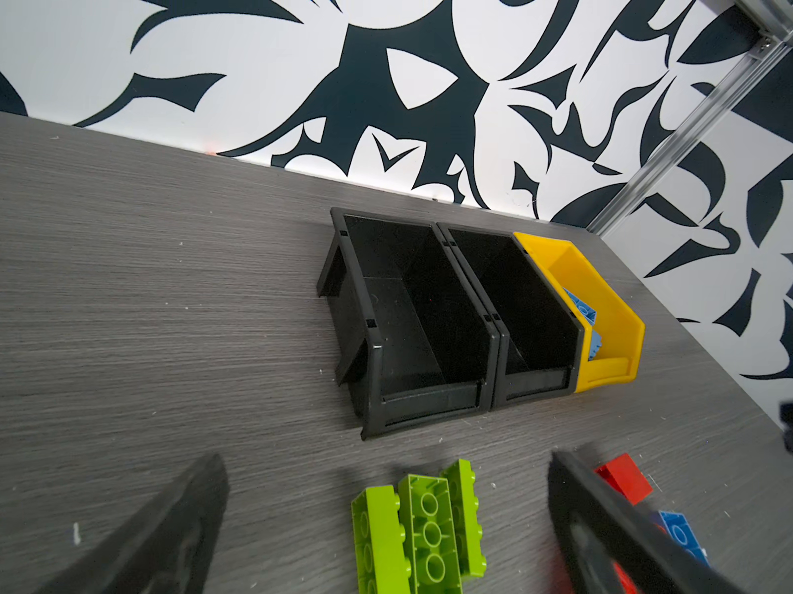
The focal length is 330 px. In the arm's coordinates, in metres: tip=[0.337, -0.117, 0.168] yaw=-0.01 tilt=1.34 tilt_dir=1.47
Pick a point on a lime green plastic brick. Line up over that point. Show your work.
Lime green plastic brick: pixel (379, 530)
Going straight down, the gripper lands at: (282, 581)
Offset right in the image: about 0.047 m
Offset up in the image: about 0.020 m
Image right, in the arm's axes = (cos(yaw), sin(yaw)) = (cos(-0.01), sin(-0.01)) = (1.000, -0.010)
Image up, in the arm's axes = (-sin(yaw), cos(yaw)) = (0.010, 1.000)
Move = offset right * image right + offset up * image up = 0.047 * (1.000, -0.010) + 0.020 * (0.010, 1.000) = (0.047, 0.020) m
Goal = tip + move = (0.337, -0.117) + (0.047, 0.020) = (0.384, -0.097) m
Length of the move = sqrt(0.047^2 + 0.020^2) = 0.051 m
Lined up before moving (within 0.02 m)? 0.051 >= 0.02, so no
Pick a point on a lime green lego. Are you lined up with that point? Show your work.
Lime green lego: pixel (468, 530)
Going straight down, the gripper lands at: (282, 581)
Offset right in the image: about 0.111 m
Offset up in the image: about 0.026 m
Image right, in the arm's axes = (cos(yaw), sin(yaw)) = (cos(-0.01), sin(-0.01)) = (1.000, -0.010)
Image up, in the arm's axes = (-sin(yaw), cos(yaw)) = (0.010, 1.000)
Move = offset right * image right + offset up * image up = 0.111 * (1.000, -0.010) + 0.026 * (0.010, 1.000) = (0.111, 0.025) m
Goal = tip + move = (0.337, -0.117) + (0.111, 0.025) = (0.448, -0.092) m
Length of the move = sqrt(0.111^2 + 0.025^2) = 0.114 m
Lined up (within 0.02 m)? 0.114 >= 0.02, so no
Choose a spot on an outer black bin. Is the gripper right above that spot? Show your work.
Outer black bin: pixel (419, 339)
Going straight down, the gripper lands at: (282, 581)
Offset right in the image: about 0.100 m
Offset up in the image: about 0.191 m
Image right, in the arm's axes = (cos(yaw), sin(yaw)) = (cos(-0.01), sin(-0.01)) = (1.000, -0.010)
Image up, in the arm's axes = (-sin(yaw), cos(yaw)) = (0.010, 1.000)
Move = offset right * image right + offset up * image up = 0.100 * (1.000, -0.010) + 0.191 * (0.010, 1.000) = (0.102, 0.190) m
Goal = tip + move = (0.337, -0.117) + (0.102, 0.190) = (0.439, 0.073) m
Length of the move = sqrt(0.102^2 + 0.190^2) = 0.216 m
Lined up (within 0.02 m)? 0.216 >= 0.02, so no
